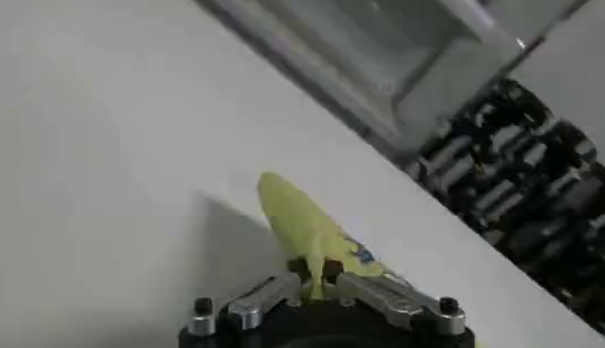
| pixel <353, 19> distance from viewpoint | 129.3 cm |
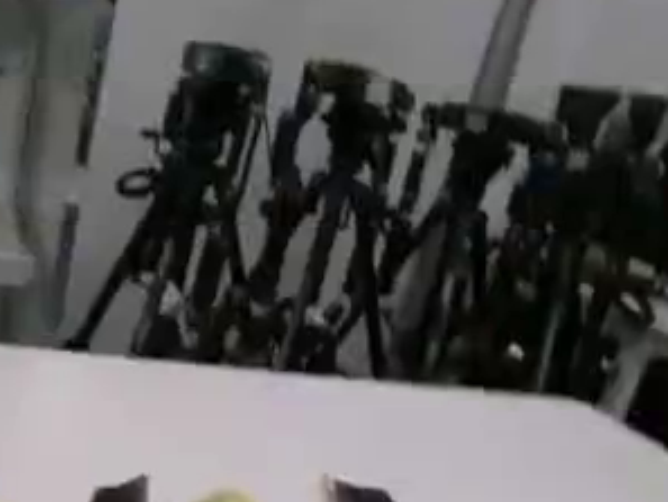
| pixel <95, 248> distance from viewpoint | 144.7 cm |
